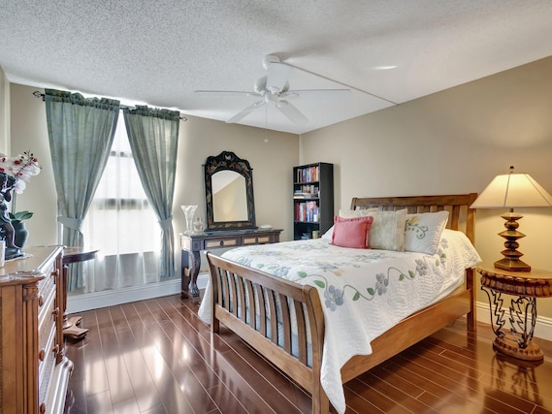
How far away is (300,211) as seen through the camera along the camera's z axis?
496 centimetres

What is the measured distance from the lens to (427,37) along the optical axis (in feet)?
7.17

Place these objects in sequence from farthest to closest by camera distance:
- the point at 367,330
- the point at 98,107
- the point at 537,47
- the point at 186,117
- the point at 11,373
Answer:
the point at 186,117
the point at 98,107
the point at 537,47
the point at 367,330
the point at 11,373

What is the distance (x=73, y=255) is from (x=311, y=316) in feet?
6.76

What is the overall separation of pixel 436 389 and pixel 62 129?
4.20 m

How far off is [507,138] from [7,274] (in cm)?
382

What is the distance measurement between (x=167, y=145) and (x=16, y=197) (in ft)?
5.53

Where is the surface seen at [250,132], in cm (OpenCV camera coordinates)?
(-41, -122, 465)

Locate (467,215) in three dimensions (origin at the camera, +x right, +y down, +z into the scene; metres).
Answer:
(1.94, 0.09, 2.91)

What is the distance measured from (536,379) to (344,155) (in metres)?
3.25

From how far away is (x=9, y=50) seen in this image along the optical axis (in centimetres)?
233

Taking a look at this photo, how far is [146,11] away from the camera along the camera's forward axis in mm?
1870

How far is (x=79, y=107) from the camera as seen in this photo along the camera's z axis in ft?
10.6

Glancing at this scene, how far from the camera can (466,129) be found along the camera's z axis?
3065mm

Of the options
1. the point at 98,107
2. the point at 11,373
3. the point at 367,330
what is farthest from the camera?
the point at 98,107

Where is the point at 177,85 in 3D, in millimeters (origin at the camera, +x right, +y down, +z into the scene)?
(-1058, -1295, 3038)

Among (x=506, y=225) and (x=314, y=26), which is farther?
(x=506, y=225)

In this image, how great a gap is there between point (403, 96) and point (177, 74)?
256 centimetres

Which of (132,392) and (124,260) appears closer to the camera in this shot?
(132,392)

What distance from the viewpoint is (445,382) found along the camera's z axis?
197 centimetres

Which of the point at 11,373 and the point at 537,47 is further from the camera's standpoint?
the point at 537,47

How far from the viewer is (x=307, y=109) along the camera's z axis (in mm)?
3870

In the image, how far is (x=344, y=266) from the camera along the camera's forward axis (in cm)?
203
